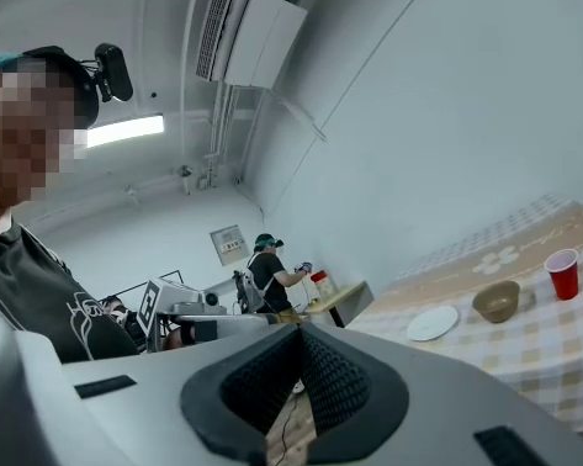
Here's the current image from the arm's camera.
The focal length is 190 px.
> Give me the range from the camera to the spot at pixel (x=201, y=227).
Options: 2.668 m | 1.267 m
2.668 m
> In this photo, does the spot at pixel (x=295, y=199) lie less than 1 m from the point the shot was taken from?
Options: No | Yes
No
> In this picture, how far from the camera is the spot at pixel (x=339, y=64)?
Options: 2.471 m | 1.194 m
1.194 m
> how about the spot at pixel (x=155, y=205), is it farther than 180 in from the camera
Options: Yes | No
No
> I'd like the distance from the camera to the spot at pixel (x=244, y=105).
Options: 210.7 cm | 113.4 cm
210.7 cm
